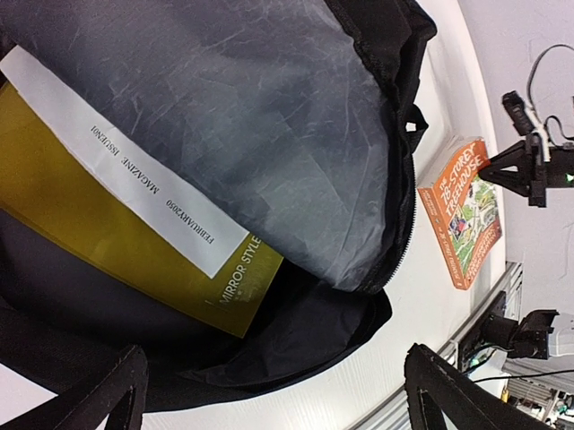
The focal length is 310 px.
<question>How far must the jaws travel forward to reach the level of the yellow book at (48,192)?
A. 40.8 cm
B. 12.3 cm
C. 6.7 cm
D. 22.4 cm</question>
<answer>C</answer>
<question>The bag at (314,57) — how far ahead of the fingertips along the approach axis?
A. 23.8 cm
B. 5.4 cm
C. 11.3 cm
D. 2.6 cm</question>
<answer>C</answer>
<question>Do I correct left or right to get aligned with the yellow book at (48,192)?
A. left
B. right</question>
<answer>A</answer>
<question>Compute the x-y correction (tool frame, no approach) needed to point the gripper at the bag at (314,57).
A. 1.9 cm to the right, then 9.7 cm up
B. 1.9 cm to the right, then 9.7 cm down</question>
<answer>A</answer>
